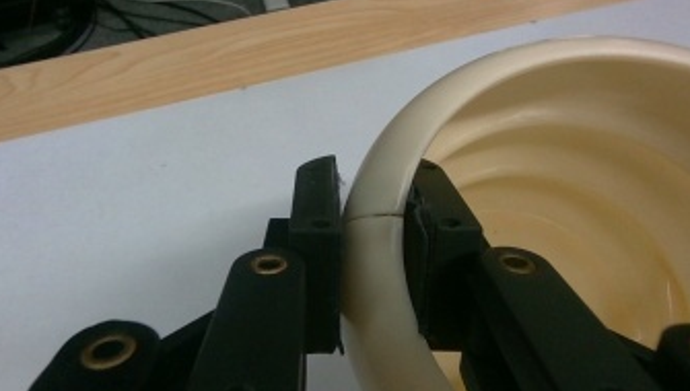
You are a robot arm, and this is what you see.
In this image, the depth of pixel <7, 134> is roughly 27 centimeters.
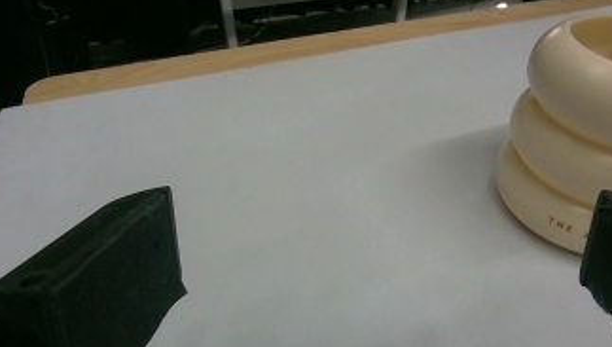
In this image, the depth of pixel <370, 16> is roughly 216 centimeters.
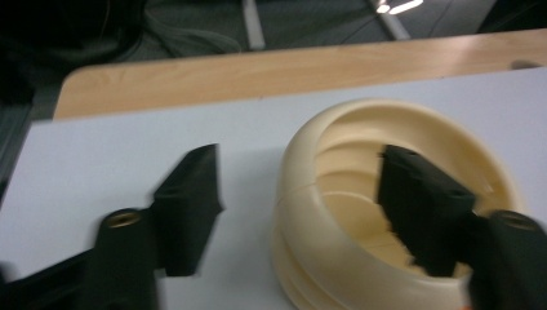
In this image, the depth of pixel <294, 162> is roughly 11 centimeters.
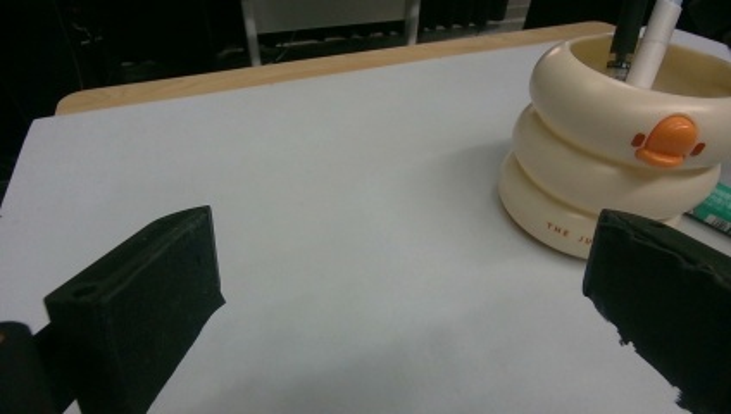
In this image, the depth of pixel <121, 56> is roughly 168 centimeters.
